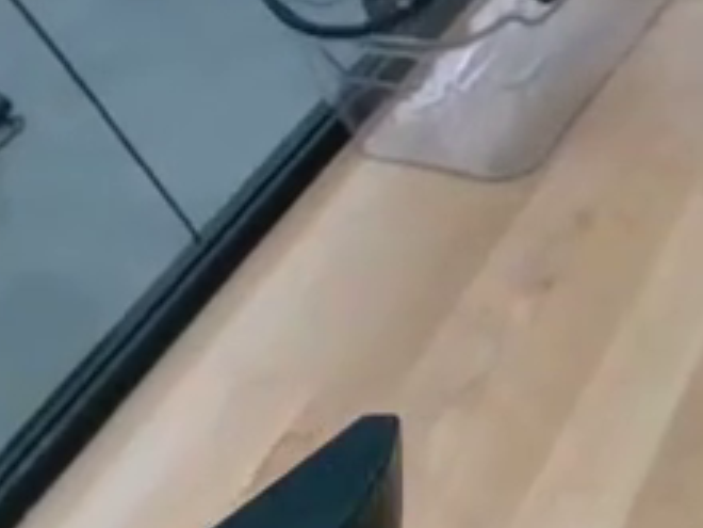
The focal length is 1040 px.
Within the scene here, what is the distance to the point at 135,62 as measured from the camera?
9.819 ft

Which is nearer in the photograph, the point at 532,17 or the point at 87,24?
the point at 532,17

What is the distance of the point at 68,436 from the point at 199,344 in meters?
0.088

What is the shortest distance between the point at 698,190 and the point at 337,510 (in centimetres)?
51.9

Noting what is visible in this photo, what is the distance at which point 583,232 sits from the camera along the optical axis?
1.858 feet

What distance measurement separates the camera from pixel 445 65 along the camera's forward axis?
641 mm

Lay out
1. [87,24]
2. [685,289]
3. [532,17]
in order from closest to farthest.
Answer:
[685,289], [532,17], [87,24]

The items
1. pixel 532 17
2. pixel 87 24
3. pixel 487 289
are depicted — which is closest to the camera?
pixel 487 289

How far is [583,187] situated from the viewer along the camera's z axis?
59.4cm

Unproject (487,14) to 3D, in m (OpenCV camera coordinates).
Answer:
(0.084, -0.151, 0.628)

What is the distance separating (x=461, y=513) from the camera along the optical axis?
18.13 inches

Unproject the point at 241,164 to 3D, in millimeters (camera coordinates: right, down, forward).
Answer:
(-241, -223, 2403)

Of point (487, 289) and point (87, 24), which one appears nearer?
point (487, 289)

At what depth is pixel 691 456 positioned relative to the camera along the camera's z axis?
0.436m

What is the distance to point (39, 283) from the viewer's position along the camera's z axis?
2335mm

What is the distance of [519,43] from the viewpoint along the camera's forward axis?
65.1 cm

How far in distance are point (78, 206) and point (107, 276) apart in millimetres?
330

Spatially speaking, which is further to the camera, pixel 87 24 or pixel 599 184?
pixel 87 24

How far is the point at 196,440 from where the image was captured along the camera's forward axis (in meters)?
0.560

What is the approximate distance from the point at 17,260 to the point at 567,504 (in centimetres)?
216.3

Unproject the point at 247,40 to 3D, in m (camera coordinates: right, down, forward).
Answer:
(-0.271, -0.604, 2.872)

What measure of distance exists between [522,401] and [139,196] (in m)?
2.053

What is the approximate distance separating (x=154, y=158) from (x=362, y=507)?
8.319ft
